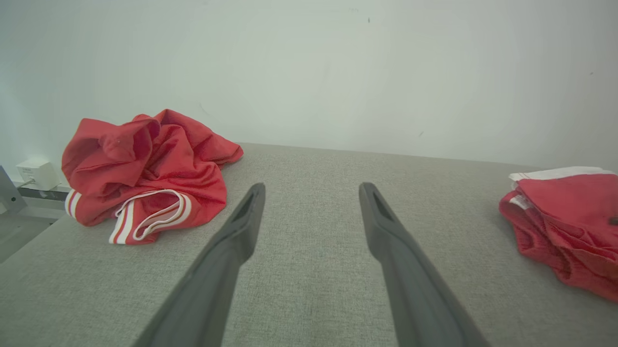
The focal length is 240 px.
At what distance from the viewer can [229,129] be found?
623 millimetres

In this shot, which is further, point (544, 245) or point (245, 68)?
point (245, 68)

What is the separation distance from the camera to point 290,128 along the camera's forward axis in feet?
2.005

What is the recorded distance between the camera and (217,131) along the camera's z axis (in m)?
0.627

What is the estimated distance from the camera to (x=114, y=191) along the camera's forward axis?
0.774 ft

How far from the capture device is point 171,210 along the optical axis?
229 mm

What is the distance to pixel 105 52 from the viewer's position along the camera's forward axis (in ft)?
1.811

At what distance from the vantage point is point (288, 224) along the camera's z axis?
10.15 inches

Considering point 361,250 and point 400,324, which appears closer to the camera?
point 400,324

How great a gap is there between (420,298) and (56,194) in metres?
1.121

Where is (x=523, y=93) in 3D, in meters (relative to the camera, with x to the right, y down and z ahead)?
(0.516, -0.178, 0.539)

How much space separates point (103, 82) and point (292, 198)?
640 millimetres

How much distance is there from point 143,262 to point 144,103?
1.776 ft

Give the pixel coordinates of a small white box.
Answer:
[36,173]

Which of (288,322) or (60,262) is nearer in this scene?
(288,322)

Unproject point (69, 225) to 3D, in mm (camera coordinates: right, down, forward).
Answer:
(-277, 67, 261)

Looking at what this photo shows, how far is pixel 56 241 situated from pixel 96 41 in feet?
1.793

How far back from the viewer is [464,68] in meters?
0.525
